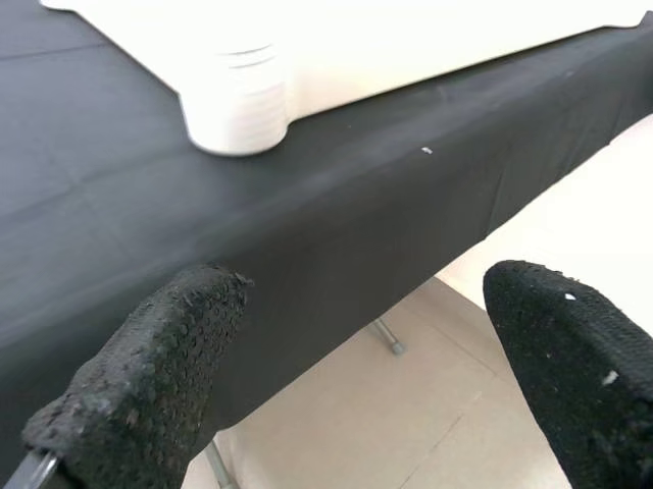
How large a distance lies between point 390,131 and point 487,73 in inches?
5.36

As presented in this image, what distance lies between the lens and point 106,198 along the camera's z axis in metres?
0.169

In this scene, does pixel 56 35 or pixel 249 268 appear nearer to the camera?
pixel 249 268

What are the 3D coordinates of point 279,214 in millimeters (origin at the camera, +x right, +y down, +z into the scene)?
(-21, -12, 174)

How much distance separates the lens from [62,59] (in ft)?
0.888

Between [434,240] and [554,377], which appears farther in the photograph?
[434,240]

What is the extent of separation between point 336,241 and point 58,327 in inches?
4.44

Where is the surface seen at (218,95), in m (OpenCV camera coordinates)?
(-0.048, -0.065, 0.180)

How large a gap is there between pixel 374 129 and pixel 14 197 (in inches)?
6.72

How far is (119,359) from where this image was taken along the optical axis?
60mm

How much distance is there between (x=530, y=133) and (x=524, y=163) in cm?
2.2

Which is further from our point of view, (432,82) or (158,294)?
(432,82)

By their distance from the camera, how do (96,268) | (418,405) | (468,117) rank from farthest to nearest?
(418,405)
(468,117)
(96,268)

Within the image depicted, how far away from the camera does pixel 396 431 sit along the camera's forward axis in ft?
2.670

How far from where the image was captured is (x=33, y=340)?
0.124 meters

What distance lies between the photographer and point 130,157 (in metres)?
0.191

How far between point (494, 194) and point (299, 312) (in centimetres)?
17.0

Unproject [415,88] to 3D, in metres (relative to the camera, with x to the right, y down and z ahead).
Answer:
(0.058, -0.106, 0.282)

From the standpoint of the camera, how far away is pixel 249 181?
0.184m

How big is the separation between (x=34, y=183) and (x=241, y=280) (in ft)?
0.420

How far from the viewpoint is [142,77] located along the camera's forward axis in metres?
0.259

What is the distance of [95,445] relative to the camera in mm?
52

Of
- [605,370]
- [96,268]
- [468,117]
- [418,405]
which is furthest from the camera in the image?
[418,405]
